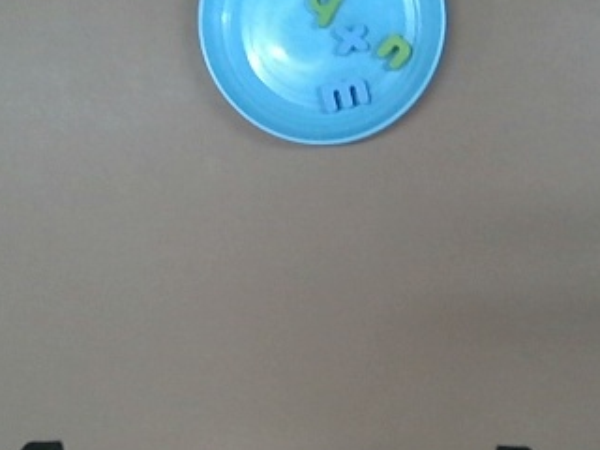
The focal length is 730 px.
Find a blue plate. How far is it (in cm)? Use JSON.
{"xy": [321, 8], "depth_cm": 60.2}
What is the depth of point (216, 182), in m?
0.627
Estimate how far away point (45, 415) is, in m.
0.651
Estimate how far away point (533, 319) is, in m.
0.637
